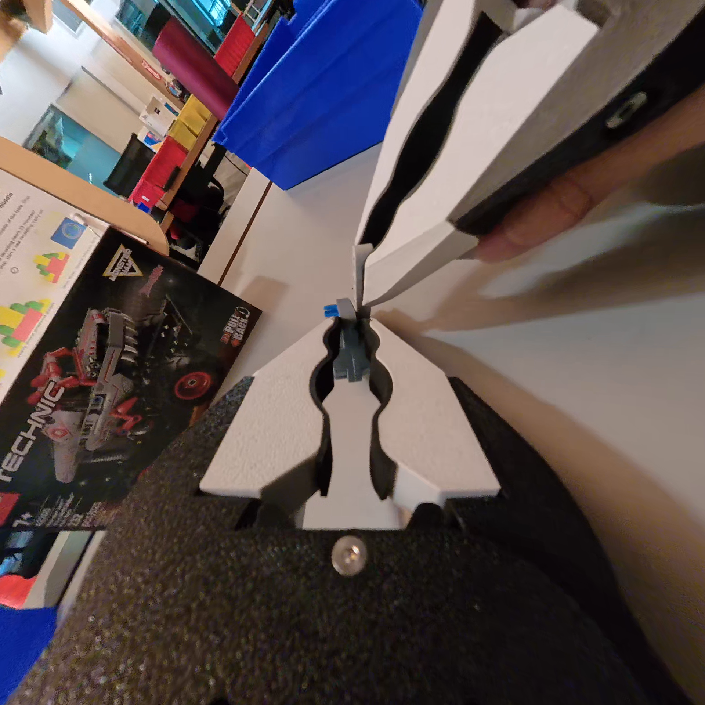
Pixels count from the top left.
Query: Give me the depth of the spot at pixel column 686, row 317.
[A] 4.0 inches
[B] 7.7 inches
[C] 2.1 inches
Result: [A] 4.0 inches
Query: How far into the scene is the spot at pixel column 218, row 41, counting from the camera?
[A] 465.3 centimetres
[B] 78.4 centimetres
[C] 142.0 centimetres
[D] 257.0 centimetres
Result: [A] 465.3 centimetres
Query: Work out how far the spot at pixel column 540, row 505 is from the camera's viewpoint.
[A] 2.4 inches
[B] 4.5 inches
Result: [A] 2.4 inches
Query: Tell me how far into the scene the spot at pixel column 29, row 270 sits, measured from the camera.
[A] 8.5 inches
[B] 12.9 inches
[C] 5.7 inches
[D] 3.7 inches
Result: [B] 12.9 inches
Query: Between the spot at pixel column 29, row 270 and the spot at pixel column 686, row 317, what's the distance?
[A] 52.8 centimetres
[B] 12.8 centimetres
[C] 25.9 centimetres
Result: [A] 52.8 centimetres
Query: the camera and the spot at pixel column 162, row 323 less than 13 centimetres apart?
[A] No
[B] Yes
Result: [A] No
